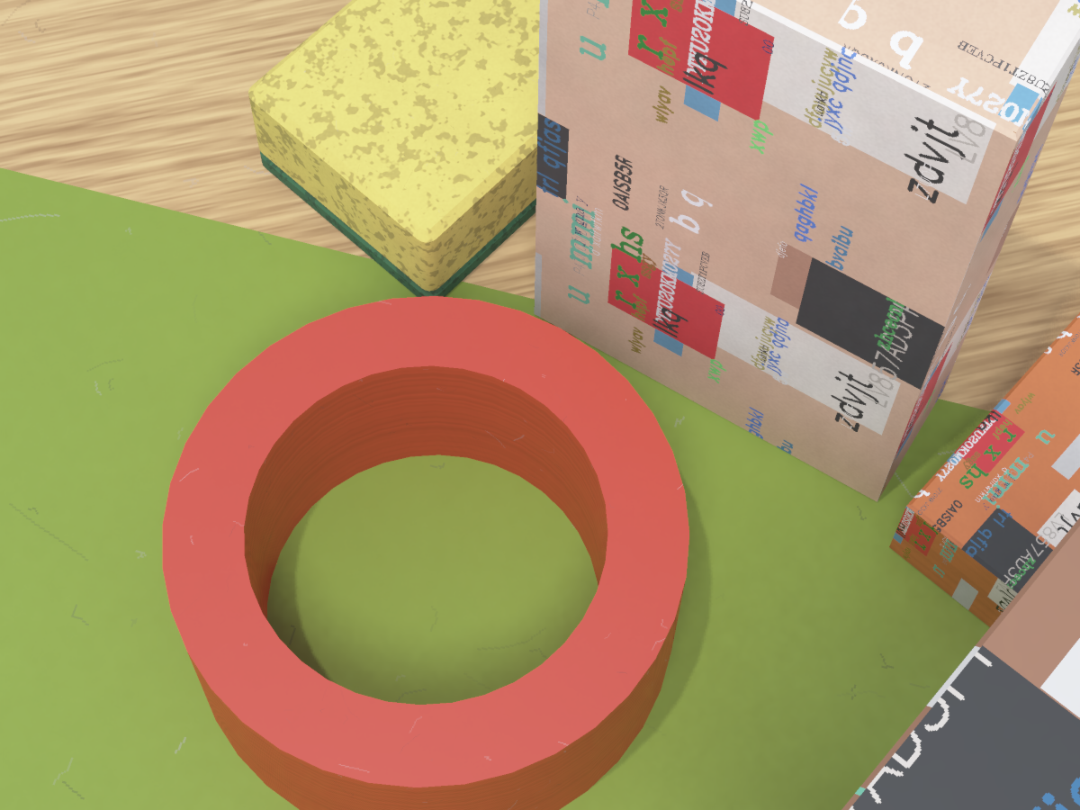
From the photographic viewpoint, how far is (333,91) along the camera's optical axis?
0.526m

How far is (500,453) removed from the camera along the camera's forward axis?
515mm

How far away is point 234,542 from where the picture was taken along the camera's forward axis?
1.519ft

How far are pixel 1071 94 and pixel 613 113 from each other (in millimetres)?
177

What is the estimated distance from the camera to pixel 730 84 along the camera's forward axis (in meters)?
0.409

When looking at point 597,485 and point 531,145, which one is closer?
point 597,485

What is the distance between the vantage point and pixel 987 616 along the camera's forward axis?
50.3cm

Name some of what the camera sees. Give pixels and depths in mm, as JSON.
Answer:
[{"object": "sponge", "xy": [411, 130], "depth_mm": 522}]

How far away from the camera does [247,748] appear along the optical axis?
470 millimetres

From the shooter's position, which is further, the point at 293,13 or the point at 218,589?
the point at 293,13

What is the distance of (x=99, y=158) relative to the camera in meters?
0.558

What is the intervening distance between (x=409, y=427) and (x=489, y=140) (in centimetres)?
7.0

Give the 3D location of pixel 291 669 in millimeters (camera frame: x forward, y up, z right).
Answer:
(451, -54, -50)

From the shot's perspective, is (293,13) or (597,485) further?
(293,13)

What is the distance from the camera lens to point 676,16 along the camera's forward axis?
1.315ft

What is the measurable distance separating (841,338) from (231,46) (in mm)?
195

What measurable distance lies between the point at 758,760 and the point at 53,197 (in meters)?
0.222

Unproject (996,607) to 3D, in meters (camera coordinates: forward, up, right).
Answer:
(0.497, -0.045, 0.102)
